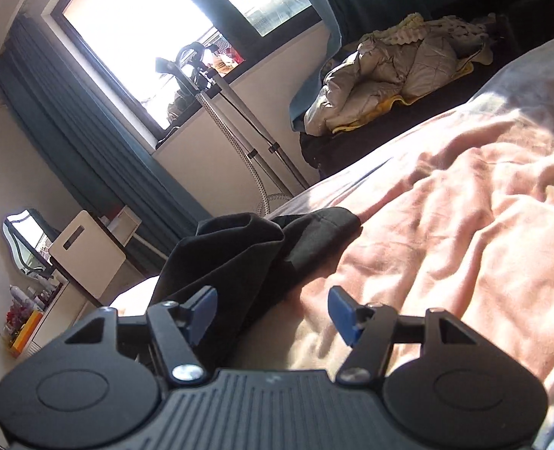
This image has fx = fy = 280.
Need the camera-distance difference: the surface at 290,56 minus the surface at 306,320. Use centimeters. -> Approx. 98.4 cm.
Need the camera-distance difference: the surface at 64,147 minus the surface at 174,354. Use centimeters. -> Approx. 138.0 cm.
Need the camera-distance difference: the surface at 90,286 minus the surface at 333,266. Use centimeters. -> Approx. 79.4 cm.
